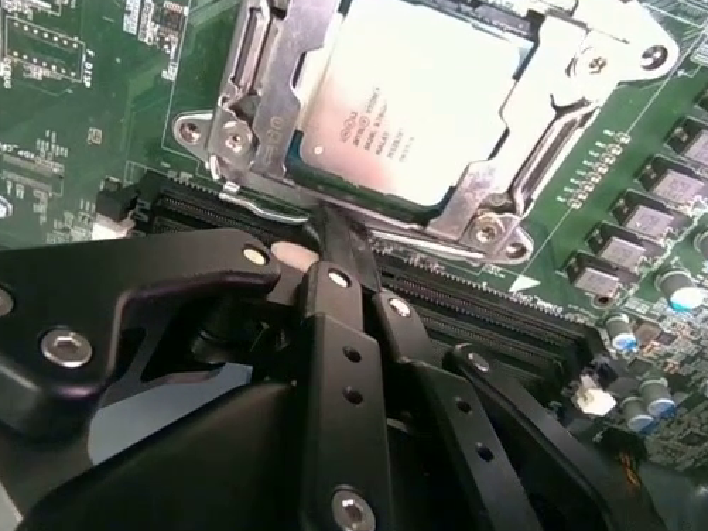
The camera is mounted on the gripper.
If the cpu seen at (410, 102) tows the socket seen at (270, 68) behind it, which way is the pair heading in the image, left or right?
right

If I tell a helper to swap the cpu seen at (410, 102) with the socket seen at (270, 68), in which direction would they carry the socket seen at (270, 68) across the image, left or right?
right

